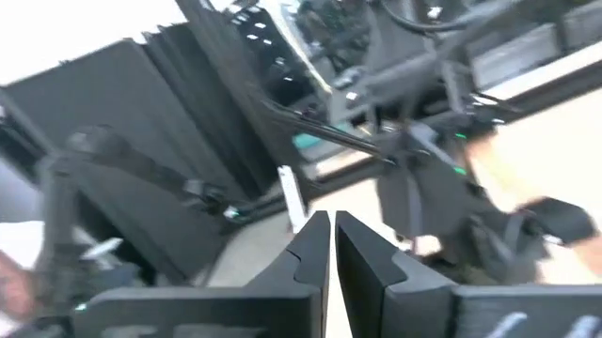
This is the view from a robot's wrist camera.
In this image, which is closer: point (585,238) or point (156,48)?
point (585,238)
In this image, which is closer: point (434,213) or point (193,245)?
point (434,213)
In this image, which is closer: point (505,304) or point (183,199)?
point (505,304)
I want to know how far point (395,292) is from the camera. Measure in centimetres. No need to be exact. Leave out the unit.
5
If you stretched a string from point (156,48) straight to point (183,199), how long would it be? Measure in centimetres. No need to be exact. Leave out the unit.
223
